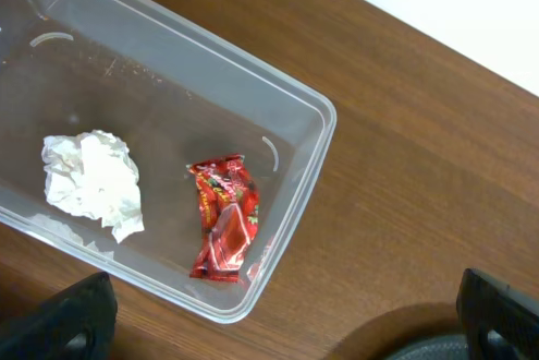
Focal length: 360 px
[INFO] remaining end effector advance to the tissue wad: 18.1 cm
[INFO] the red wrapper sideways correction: 5.5 cm left
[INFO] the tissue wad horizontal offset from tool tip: 16.0 cm left
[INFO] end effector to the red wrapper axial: 20.5 cm
